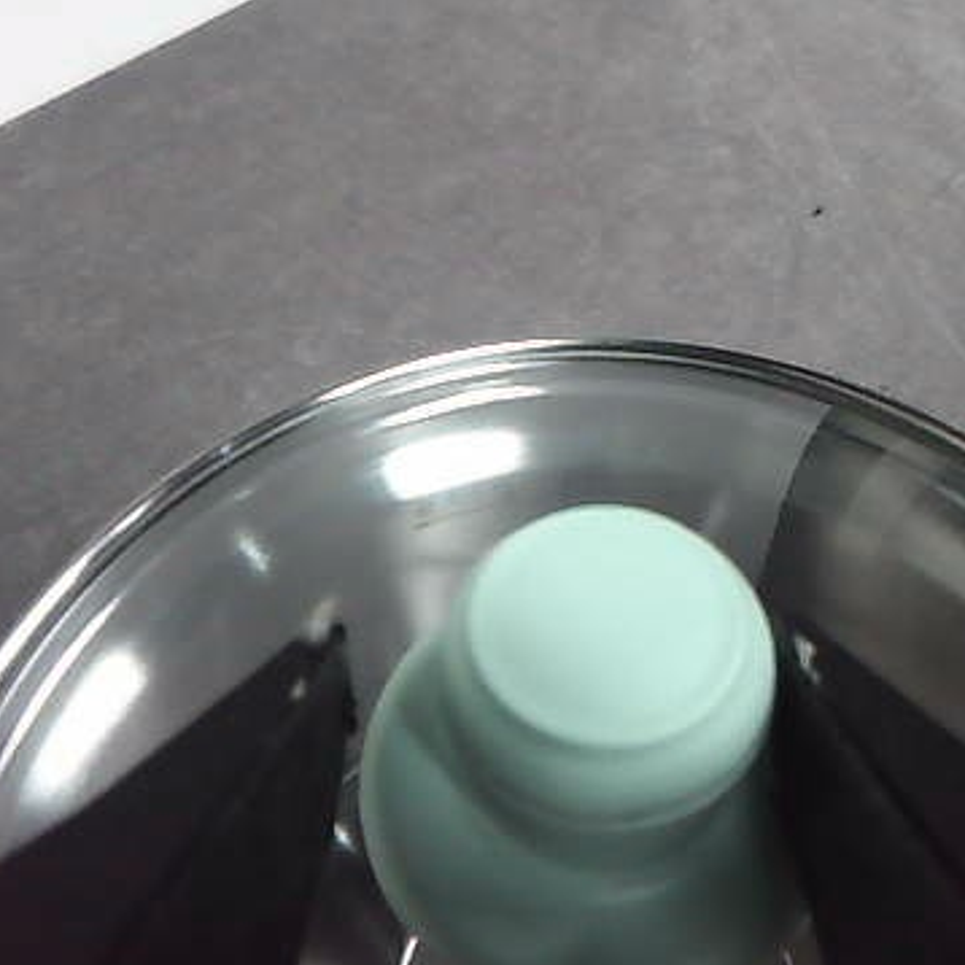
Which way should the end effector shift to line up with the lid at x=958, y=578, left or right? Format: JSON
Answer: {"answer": "right"}
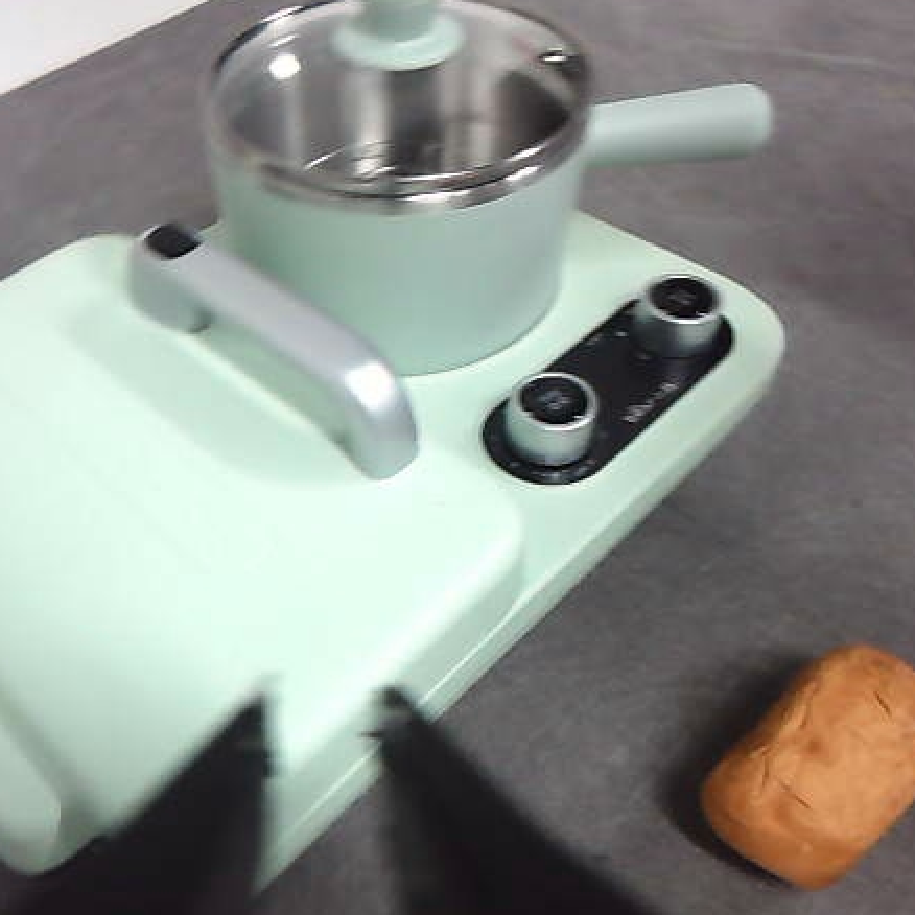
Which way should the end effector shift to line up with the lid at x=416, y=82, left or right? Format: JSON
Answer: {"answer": "right"}
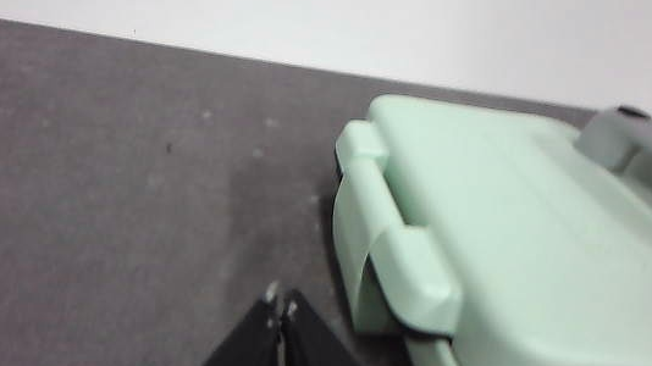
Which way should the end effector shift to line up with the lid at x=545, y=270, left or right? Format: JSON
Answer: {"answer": "right"}
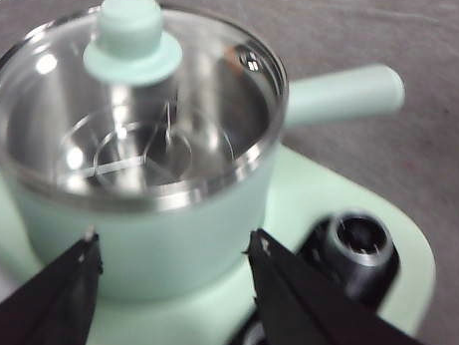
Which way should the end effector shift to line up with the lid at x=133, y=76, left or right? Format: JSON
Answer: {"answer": "left"}
